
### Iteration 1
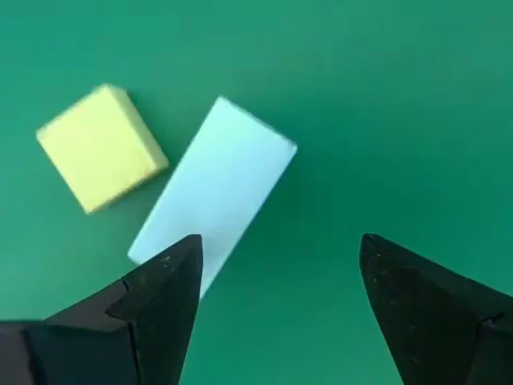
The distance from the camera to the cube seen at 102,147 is 0.105 m.

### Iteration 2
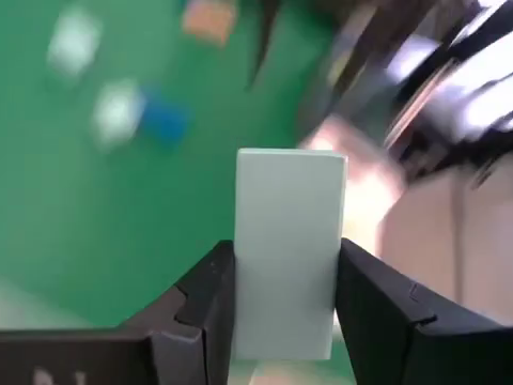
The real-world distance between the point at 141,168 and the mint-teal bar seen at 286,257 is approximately 0.249 m.
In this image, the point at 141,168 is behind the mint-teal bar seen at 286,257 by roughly 0.218 m.

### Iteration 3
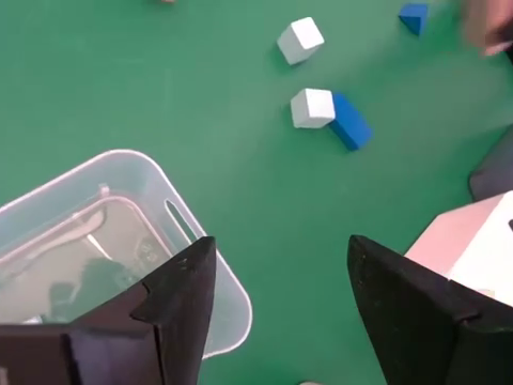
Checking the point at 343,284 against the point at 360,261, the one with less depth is the point at 360,261.
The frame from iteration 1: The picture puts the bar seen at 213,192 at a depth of 0.105 m.
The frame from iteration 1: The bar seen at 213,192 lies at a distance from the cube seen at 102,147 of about 0.037 m.
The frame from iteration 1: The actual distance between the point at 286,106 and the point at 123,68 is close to 0.057 m.
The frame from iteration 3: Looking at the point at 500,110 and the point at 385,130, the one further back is the point at 500,110.
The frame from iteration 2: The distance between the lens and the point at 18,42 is 0.284 m.
